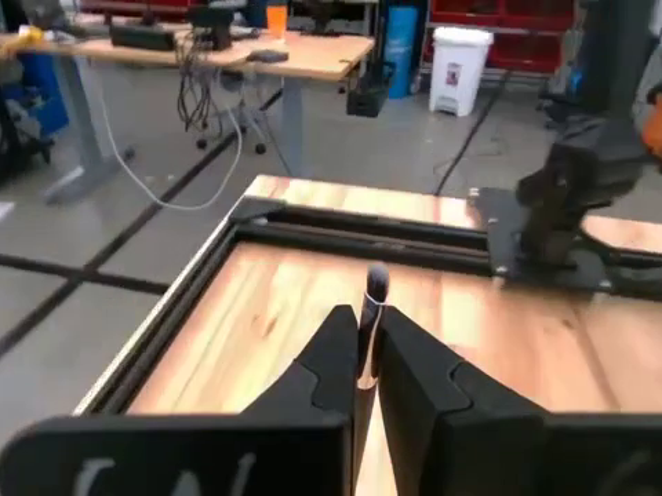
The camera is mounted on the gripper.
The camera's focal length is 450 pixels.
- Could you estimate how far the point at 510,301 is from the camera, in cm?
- Estimated at 47.6 cm.
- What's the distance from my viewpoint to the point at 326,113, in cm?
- Depth: 325.7 cm.
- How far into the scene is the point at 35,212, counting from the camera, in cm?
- It's 209.9 cm away.
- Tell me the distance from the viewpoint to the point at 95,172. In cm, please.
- Roughly 245.3 cm from the viewpoint.
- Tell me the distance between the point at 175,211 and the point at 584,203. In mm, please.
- It comes to 2010 mm.
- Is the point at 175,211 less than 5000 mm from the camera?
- yes
